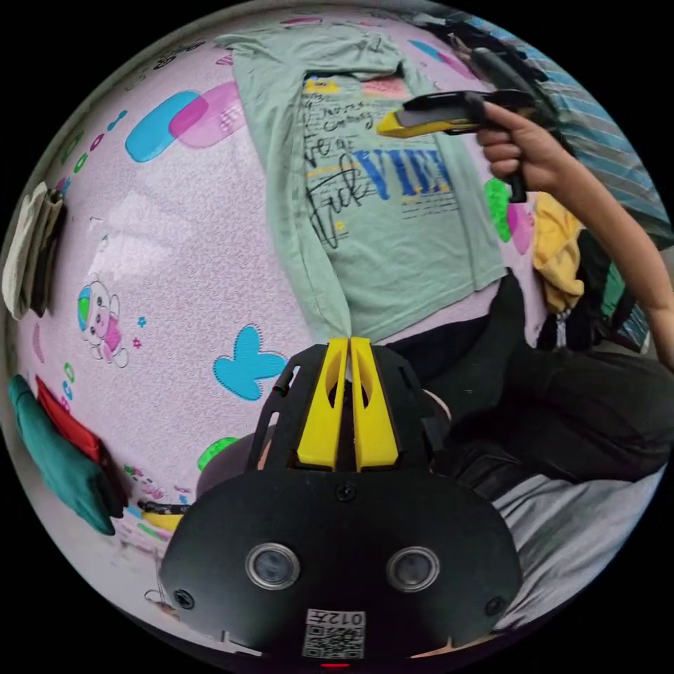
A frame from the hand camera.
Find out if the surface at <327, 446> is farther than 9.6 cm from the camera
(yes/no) No
